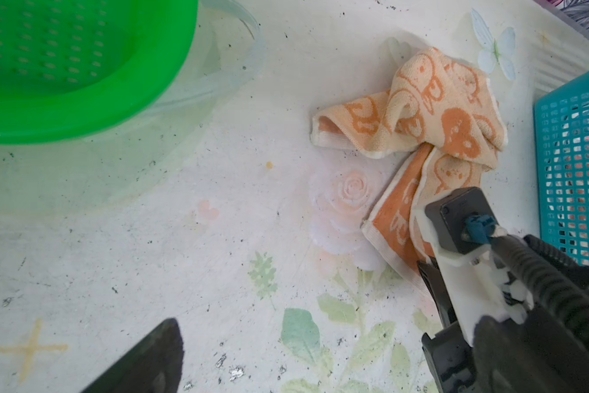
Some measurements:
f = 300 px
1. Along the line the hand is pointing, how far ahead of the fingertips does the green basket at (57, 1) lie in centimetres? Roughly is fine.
roughly 15 centimeters
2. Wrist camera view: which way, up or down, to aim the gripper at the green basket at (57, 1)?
up
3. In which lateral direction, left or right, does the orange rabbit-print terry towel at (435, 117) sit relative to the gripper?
right
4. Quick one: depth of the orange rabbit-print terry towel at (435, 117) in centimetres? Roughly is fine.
roughly 30 centimeters
